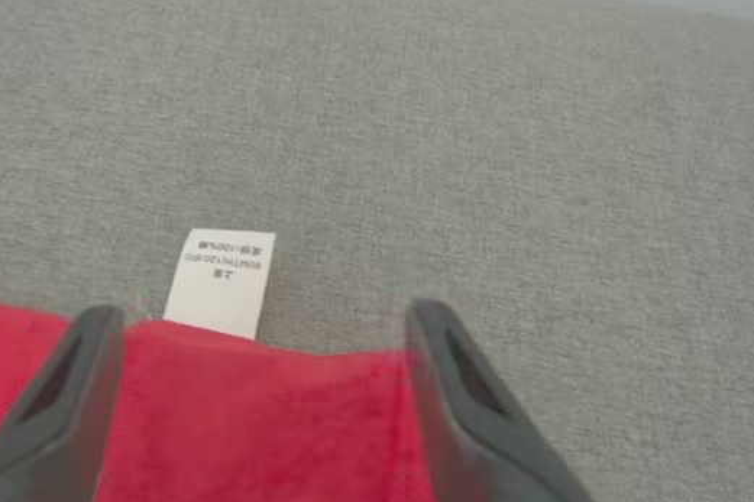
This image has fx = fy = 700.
To get to the white care tag, what vertical direction in the photo does the red hem need to move in?
up
Say right or left: which way should the red hem move to be centred horizontally in this photo?
right
Is the width of the white care tag small enough for fingers that open to 0.04 m? Reply YES or NO.
YES
answer left or right: which way must the white care tag move to be horizontally centred in the image?
right
